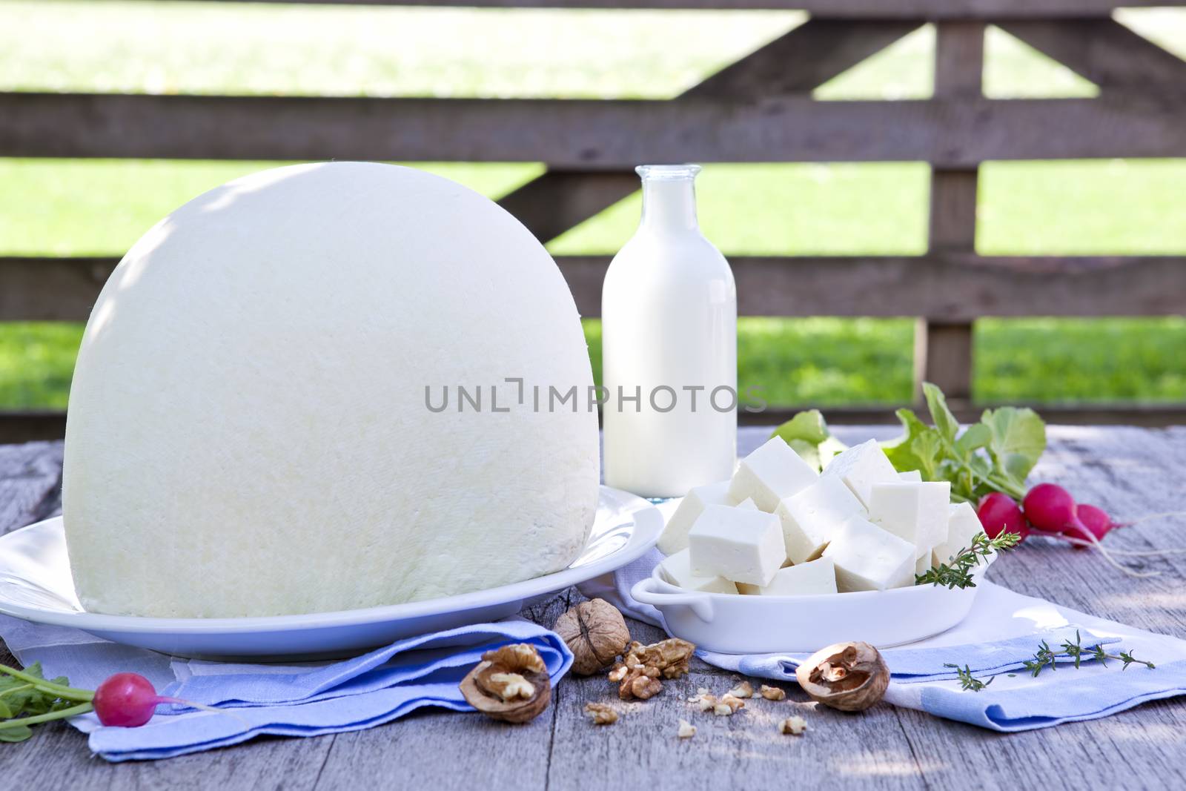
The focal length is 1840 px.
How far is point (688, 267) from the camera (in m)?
1.128
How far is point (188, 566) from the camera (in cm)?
85.0
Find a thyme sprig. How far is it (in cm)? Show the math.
Location: (1078, 656)
Endpoints: (1025, 662), (1156, 666)
Apparent size = sqrt((1156 - 1025)^2 + (666 - 662)^2) = 131 px
Real size: about 6.1 cm
Distance = focal length * real size / apparent size = 1840 * 6.1 / 131 = 85.7 cm
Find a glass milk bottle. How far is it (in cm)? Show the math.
Location: (668, 348)
Endpoints: (668, 494), (670, 165)
Apparent size = sqrt((670 - 668)^2 + (494 - 165)^2) = 329 px
Real size: about 20.4 cm
Distance = focal length * real size / apparent size = 1840 * 20.4 / 329 = 114.1 cm
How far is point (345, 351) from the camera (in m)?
0.849
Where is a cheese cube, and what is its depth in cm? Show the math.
Location: (797, 581)
Endpoints: (738, 589), (835, 574)
Apparent size = sqrt((835 - 738)^2 + (589 - 574)^2) = 98 px
Real size: about 4.7 cm
Distance = focal length * real size / apparent size = 1840 * 4.7 / 98 = 88.2 cm
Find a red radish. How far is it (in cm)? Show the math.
Location: (132, 701)
Endpoints: (92, 700), (221, 709)
Apparent size = sqrt((221 - 92)^2 + (709 - 700)^2) = 129 px
Real size: about 5.7 cm
Distance = focal length * real size / apparent size = 1840 * 5.7 / 129 = 81.3 cm
